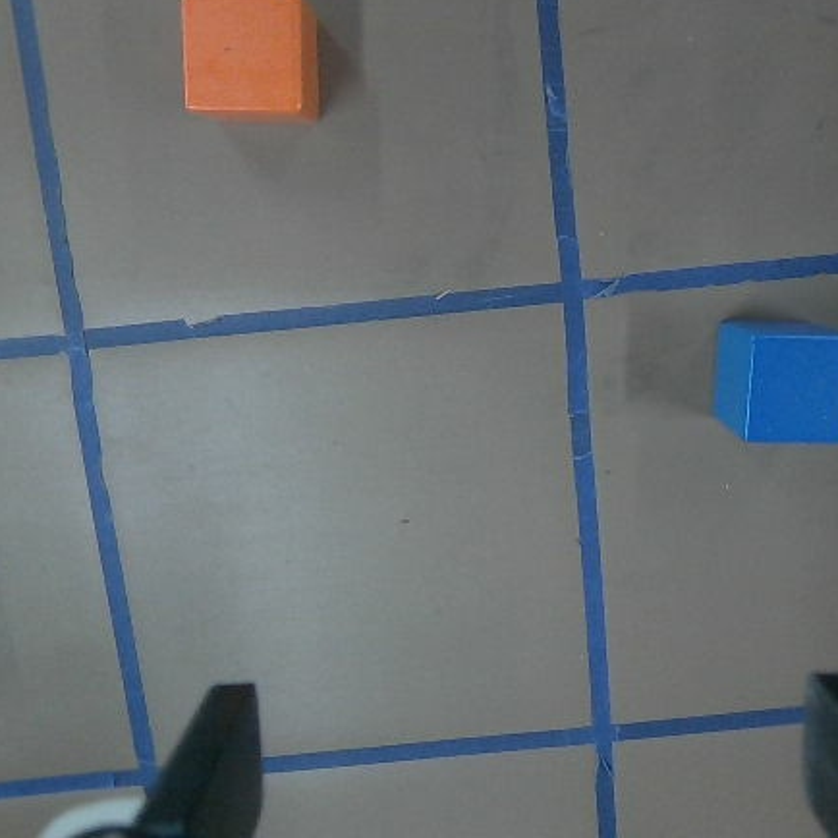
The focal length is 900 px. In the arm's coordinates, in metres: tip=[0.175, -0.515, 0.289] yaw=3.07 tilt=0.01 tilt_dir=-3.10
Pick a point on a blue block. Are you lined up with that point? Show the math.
Blue block: at (788, 375)
Spot straight below the gripper: (481, 425)
Gap right in the picture: about 0.135 m
Gap up in the picture: about 0.029 m
Picture right, in the arm's axes = (cos(yaw), sin(yaw)) = (cos(3.07), sin(3.07)) = (-0.997, 0.072)
Picture up, in the arm's axes = (-sin(yaw), cos(yaw)) = (-0.072, -0.997)
Move = gap right * picture right + gap up * picture up = 0.135 * (-0.997, 0.072) + 0.029 * (-0.072, -0.997) = (-0.137, -0.019) m
New position = tip + move = (0.175, -0.515) + (-0.137, -0.019) = (0.038, -0.534) m
Length of the move = sqrt((-0.137)^2 + (-0.019)^2) = 0.138 m
Lined up (within 0.02 m)? 0.138 >= 0.02, so no
